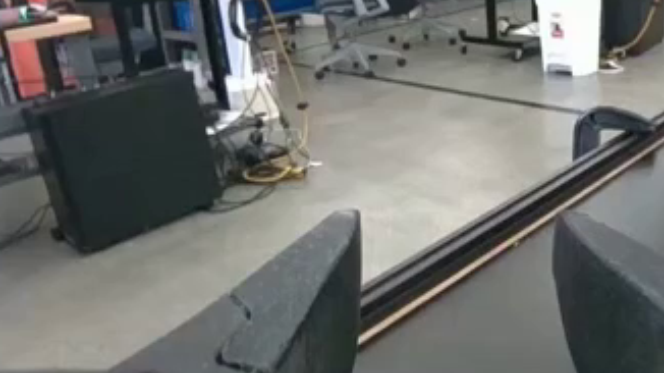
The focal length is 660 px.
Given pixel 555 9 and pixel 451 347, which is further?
pixel 555 9

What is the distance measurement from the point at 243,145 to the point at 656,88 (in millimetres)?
2664

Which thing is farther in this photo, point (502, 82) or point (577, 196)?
point (502, 82)

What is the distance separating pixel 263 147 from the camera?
3.922 m

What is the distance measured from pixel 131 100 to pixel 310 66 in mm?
3107

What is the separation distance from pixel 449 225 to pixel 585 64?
2.655 m

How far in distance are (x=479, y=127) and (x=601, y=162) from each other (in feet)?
11.035

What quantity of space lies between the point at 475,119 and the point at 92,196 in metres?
2.244

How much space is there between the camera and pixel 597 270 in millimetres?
84

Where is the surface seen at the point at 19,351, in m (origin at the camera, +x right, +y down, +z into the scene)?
(-1.051, 0.551, 2.405)

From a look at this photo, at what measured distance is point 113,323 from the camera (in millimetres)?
2472

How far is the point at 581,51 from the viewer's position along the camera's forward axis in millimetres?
4723

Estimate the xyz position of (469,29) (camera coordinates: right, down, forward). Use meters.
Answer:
(1.353, -1.541, 6.287)

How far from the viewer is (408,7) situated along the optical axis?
20.201ft

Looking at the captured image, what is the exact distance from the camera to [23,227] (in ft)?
11.098

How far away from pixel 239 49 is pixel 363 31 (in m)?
2.818

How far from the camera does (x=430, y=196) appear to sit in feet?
10.089

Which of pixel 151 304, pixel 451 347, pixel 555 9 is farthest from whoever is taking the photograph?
pixel 555 9

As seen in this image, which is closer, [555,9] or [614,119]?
[614,119]

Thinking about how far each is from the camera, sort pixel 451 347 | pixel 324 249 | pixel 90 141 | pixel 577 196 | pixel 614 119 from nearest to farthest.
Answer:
pixel 324 249, pixel 451 347, pixel 577 196, pixel 614 119, pixel 90 141

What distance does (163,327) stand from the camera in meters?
2.387

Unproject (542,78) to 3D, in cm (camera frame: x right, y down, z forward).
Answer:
(156.2, -79.8, 471.5)

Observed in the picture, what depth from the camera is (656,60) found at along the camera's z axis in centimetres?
469.3
